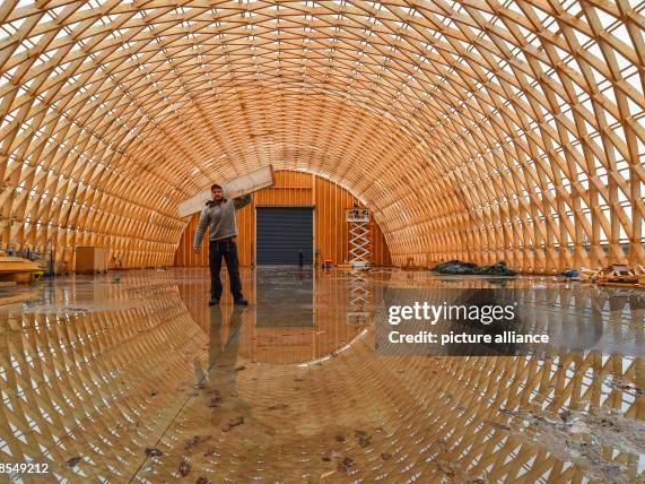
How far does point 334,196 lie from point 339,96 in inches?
1218

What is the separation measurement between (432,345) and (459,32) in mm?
28580

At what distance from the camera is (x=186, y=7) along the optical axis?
29736mm

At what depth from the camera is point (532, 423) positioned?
292 cm

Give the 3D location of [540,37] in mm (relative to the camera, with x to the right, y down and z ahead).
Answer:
(11316, -10592, 23810)

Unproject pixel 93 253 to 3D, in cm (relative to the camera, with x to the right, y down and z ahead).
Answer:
(-1805, 93, 3531)

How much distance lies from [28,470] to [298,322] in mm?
5538

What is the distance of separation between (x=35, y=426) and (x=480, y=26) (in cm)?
2924

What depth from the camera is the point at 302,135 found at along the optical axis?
6170 cm

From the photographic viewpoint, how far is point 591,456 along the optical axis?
242cm

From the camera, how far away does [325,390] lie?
369 cm

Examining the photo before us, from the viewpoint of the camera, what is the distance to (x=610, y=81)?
867 inches

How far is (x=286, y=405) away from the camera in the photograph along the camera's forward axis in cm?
329

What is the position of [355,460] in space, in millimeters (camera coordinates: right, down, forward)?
(172, 1151, 2393)

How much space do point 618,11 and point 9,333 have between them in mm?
22797

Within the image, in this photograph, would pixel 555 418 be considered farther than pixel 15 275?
No

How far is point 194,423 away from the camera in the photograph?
2.86 m

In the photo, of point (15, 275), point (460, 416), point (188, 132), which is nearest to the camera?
point (460, 416)

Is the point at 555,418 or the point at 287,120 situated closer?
the point at 555,418

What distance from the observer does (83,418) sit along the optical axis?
9.76 feet

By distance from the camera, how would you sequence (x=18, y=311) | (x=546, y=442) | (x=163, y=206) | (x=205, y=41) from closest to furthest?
(x=546, y=442), (x=18, y=311), (x=205, y=41), (x=163, y=206)

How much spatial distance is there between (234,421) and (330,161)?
223ft

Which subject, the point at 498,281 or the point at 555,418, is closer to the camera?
the point at 555,418
